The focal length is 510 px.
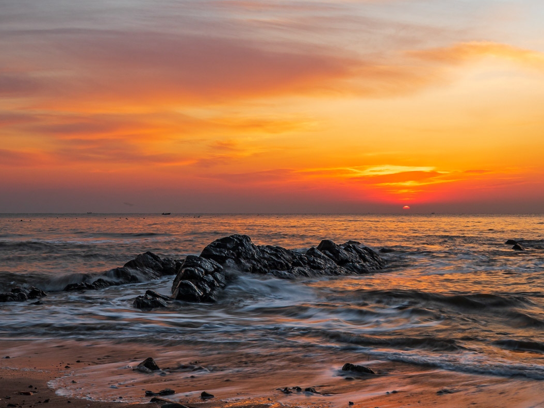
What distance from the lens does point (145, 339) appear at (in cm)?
918

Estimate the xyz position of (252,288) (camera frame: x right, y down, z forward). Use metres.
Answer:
(-0.59, 2.62, 15.61)

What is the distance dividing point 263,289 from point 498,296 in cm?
671

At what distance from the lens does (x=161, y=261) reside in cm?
2016

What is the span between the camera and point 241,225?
74.5 m

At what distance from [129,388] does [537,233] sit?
51.4 meters

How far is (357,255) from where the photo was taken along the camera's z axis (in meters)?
22.6

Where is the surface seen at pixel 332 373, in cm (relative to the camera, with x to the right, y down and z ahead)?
(83, 230, 675)

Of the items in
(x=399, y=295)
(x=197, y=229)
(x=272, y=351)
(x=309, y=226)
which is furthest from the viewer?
(x=309, y=226)

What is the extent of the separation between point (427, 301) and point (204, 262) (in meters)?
6.86

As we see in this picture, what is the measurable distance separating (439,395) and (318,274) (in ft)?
44.9

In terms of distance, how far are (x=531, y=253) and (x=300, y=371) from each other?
26230 mm

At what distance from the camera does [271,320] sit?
11.3m

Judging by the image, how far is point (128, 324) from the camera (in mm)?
10600

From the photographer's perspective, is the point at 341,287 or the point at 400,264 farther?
the point at 400,264

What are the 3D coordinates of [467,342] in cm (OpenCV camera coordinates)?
(342, 242, 865)

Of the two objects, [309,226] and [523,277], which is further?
[309,226]

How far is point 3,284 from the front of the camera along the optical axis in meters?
17.8

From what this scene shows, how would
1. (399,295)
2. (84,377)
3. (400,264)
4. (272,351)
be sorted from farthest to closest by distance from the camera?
(400,264) → (399,295) → (272,351) → (84,377)

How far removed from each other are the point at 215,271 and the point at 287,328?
6241 millimetres

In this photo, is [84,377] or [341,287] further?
[341,287]

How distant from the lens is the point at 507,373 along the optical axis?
6632mm

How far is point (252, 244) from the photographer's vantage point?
19.6 m
